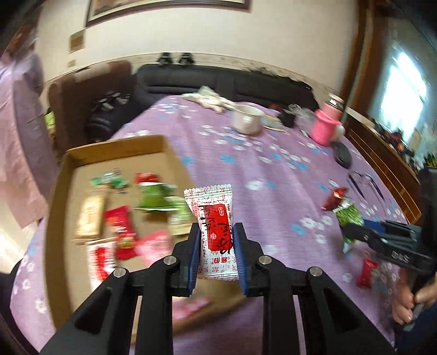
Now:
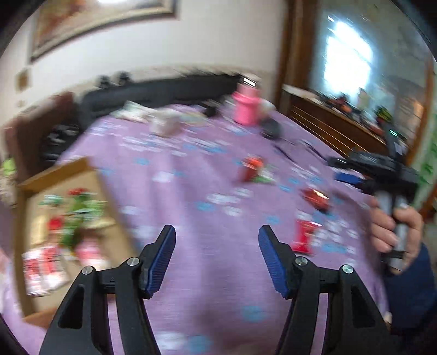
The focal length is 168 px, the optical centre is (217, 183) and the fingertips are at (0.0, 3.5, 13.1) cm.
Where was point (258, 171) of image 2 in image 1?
[342, 200]
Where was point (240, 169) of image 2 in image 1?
[324, 195]
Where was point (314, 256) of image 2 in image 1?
[369, 292]
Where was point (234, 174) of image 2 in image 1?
[319, 198]
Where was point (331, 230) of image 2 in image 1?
[381, 270]
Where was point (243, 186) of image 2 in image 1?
[326, 214]
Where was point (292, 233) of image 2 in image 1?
[359, 269]
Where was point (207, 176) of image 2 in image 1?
[297, 195]
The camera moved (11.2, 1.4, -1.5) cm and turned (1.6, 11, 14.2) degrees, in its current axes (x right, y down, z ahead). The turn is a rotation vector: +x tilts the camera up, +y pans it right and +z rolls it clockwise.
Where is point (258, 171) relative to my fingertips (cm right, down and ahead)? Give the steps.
Match in image 1: (342, 200)
Lens distortion: too large to triangulate
Estimated depth ≈ 31.8 cm
Right of the camera ≈ 8.0 cm
Down from the camera ≈ -2.4 cm
From the fingertips = (right, down, depth) - fingertips = (8.0, -2.4, 31.8) - (0.0, 3.5, 13.1) = (8.0, -5.9, 18.7) cm
Between the fingers? no
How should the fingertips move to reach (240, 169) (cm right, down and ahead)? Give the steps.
Match in image 1: (324, 195)
Lens distortion: too large to triangulate
Estimated depth ≈ 35.3 cm
Right of the camera ≈ 4.9 cm
Down from the camera ≈ -2.8 cm
From the fingertips = (right, down, depth) - fingertips = (4.9, -2.8, 35.3) - (0.0, 3.5, 13.1) = (4.9, -6.3, 22.2) cm
Between the fingers? no
